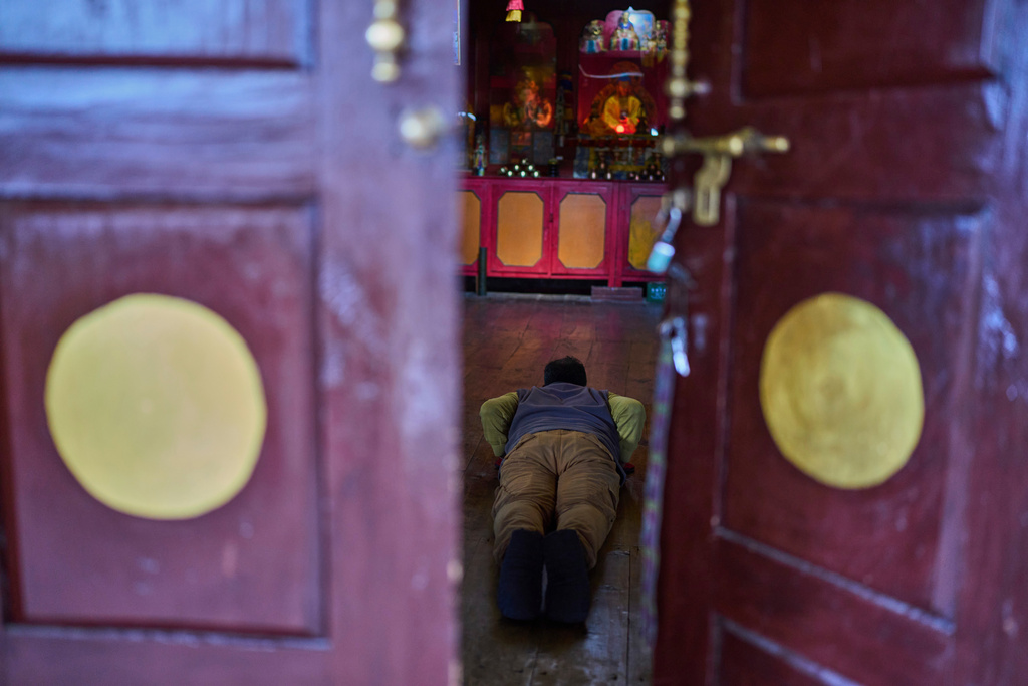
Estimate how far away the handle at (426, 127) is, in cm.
94.6
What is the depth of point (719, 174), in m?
1.271
